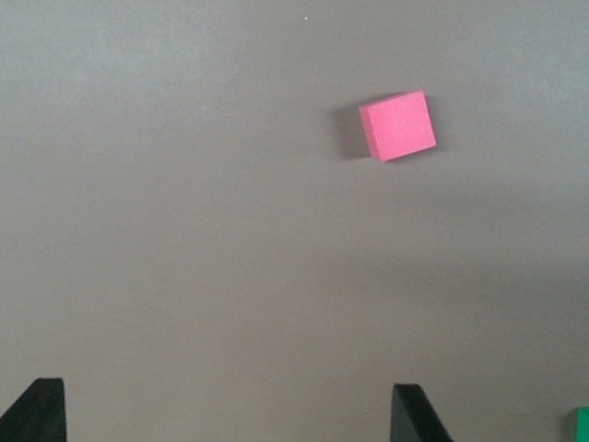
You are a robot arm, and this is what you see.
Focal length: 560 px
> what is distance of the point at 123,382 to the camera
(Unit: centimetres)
69.2 cm
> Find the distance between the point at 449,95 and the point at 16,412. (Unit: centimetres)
58.7 cm
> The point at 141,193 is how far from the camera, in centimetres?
64.4 cm
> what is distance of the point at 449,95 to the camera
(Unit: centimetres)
63.1 cm
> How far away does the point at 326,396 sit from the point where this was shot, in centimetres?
70.1 cm
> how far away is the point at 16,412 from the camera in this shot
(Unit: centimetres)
12.7 cm
